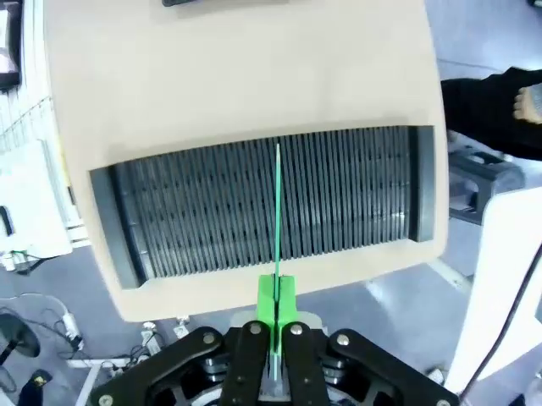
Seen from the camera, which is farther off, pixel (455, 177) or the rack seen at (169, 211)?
pixel (455, 177)
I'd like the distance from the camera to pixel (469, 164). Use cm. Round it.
118 cm
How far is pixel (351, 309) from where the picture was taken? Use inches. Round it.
63 in
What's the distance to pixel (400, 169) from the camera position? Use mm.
422 mm
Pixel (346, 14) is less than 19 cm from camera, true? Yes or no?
no
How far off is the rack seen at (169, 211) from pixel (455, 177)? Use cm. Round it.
152 cm
